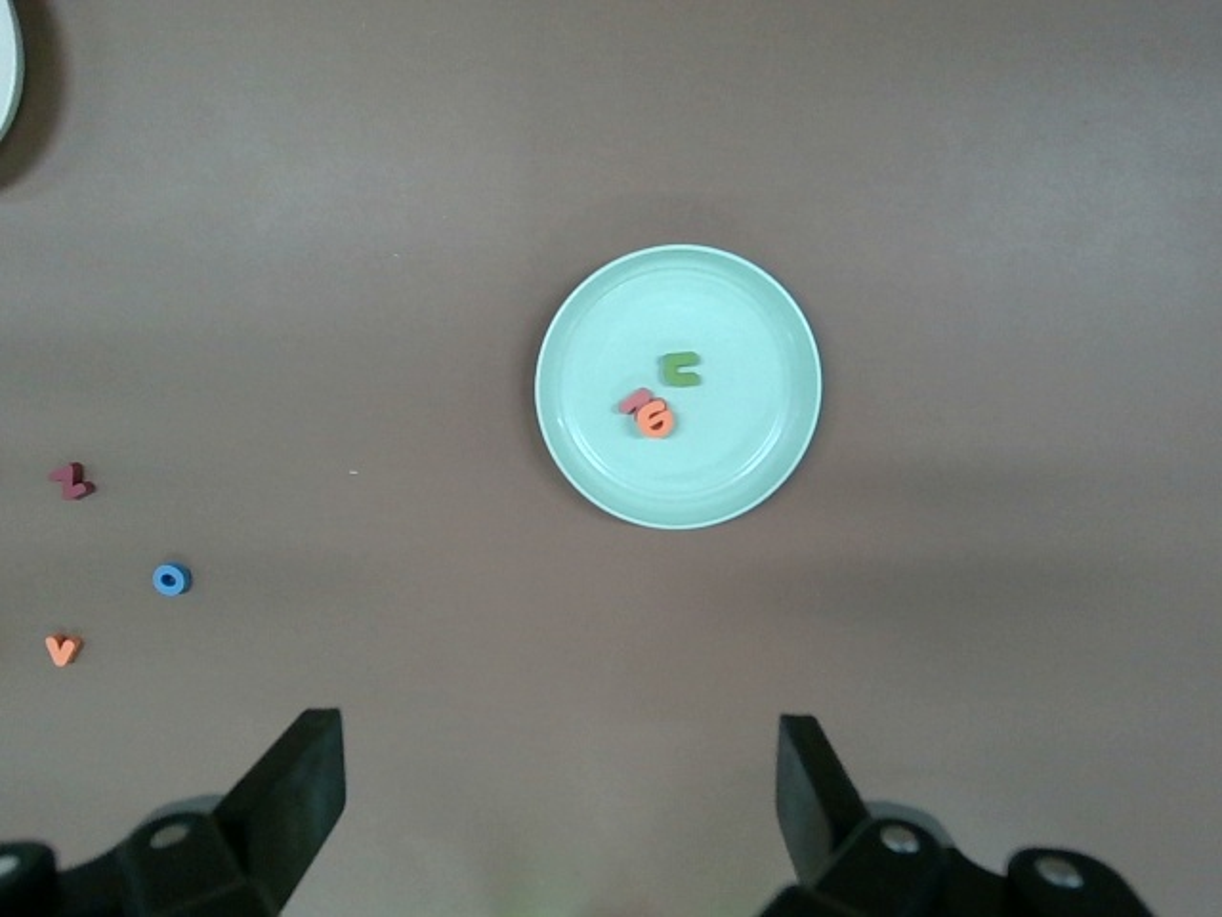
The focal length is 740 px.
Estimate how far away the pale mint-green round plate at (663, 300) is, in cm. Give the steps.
Real span ≈ 19.7 cm
Edge pixels: (535, 386), (820, 386)
Apparent span = 820 - 535 = 285 px
Distance = focal length · real span / apparent span = 740 · 19.7 / 285 = 51.2 cm
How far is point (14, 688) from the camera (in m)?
0.60
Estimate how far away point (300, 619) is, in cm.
58.4
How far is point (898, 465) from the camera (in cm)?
54.5
